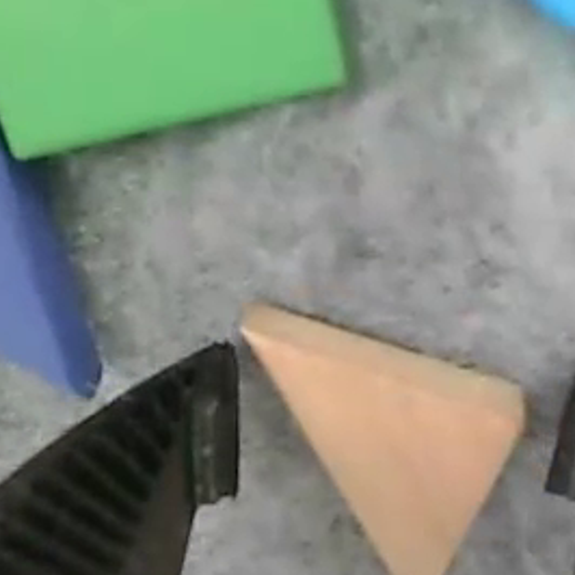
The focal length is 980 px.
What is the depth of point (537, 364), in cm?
12.0
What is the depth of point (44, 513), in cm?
9.6
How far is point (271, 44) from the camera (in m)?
0.098
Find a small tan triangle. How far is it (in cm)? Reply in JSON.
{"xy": [398, 455], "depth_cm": 11.8}
